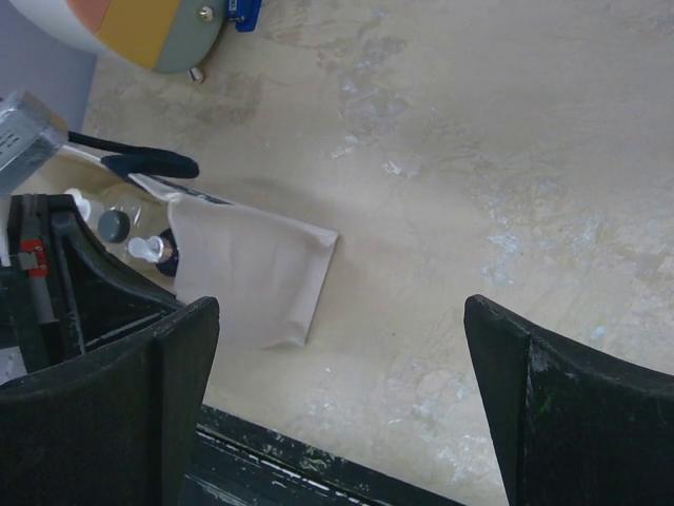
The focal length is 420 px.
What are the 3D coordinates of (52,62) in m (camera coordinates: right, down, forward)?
(-0.517, -0.346, 0.722)

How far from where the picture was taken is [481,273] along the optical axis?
1.487 feet

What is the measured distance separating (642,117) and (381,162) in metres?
0.274

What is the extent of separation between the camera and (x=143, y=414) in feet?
0.308

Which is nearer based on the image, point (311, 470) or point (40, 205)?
point (40, 205)

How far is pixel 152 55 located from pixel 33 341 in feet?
1.547

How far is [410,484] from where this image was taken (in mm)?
461

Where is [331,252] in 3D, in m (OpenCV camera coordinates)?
(-0.016, -0.008, 0.522)

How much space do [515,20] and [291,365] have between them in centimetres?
49.2

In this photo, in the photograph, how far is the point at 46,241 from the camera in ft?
0.659

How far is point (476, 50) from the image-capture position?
0.481m

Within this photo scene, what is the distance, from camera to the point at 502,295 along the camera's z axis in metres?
0.442

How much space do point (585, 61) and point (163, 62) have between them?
1.725ft

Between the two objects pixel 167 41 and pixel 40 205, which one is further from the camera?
pixel 167 41

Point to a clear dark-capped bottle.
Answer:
(114,224)

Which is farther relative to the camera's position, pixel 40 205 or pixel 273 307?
pixel 273 307

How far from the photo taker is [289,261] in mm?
454

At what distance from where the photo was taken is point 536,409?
3.73 inches

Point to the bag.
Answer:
[259,275]
